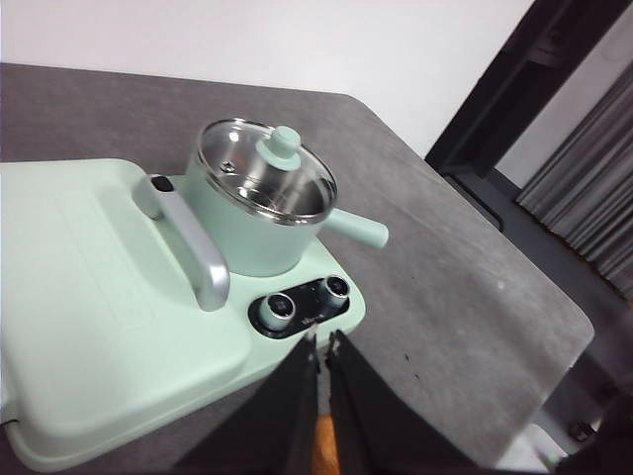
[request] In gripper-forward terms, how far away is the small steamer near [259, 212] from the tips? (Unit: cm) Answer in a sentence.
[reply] The gripper's remaining advance to be level with the small steamer near [259, 212] is 28.9 centimetres.
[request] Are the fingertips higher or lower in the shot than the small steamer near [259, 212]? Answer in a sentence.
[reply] The fingertips are lower in the shot.
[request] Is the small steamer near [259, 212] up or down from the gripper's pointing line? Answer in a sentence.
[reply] For pointing at the small steamer near [259, 212], the required vertical shift in gripper coordinates is down.
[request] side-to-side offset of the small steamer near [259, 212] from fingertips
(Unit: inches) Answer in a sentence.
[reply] The horizontal offset in the image from the tool tip to the small steamer near [259, 212] is 2.4 inches to the left.
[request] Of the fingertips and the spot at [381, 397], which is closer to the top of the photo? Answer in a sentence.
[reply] The fingertips are closer to the top edge than the spot at [381, 397].
